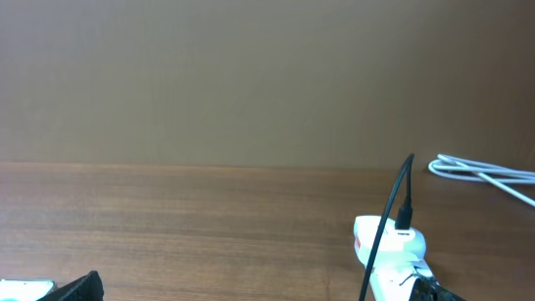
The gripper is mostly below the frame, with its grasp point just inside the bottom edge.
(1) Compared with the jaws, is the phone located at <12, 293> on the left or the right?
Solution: left
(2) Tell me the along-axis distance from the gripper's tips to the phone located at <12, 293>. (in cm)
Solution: approx. 17.3 cm
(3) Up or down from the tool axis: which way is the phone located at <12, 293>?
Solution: down
